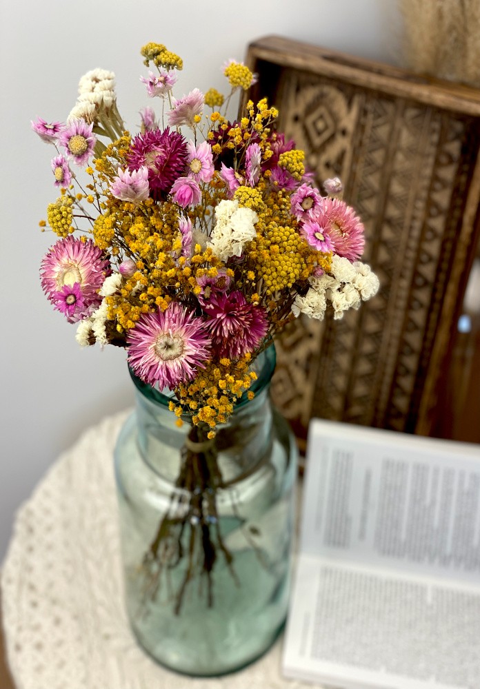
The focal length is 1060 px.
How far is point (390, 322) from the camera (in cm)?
96.5
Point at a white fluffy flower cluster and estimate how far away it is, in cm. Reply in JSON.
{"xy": [338, 289], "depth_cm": 62.8}
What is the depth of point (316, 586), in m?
0.948
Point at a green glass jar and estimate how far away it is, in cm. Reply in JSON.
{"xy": [206, 530], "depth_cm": 79.1}
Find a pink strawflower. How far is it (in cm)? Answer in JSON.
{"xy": [168, 346], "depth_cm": 59.6}
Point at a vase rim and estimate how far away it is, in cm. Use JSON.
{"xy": [240, 402], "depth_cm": 69.0}
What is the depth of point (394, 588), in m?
0.949
